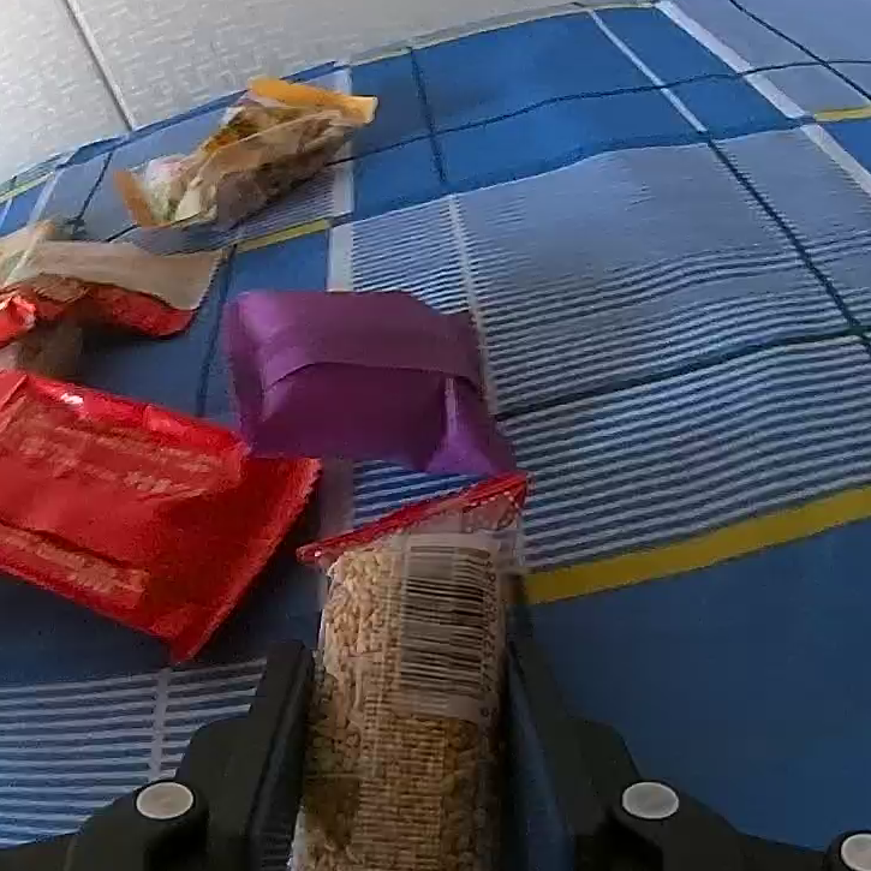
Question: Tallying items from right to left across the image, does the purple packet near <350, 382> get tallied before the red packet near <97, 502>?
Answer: Yes

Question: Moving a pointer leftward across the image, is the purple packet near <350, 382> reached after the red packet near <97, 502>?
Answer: No

